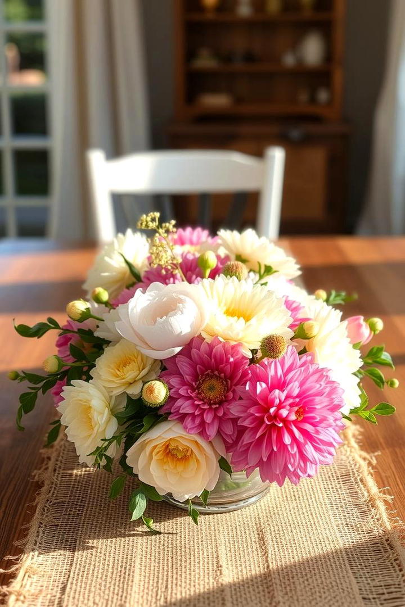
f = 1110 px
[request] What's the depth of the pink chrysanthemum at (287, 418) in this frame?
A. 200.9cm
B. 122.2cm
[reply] B
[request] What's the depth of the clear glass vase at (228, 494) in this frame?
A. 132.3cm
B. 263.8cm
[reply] A
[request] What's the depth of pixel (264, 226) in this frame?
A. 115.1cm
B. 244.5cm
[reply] B
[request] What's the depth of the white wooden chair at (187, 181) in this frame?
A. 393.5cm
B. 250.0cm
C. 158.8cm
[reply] B
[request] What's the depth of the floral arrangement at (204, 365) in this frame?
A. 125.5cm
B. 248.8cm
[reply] A
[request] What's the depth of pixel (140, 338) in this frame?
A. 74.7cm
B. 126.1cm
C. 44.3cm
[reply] B
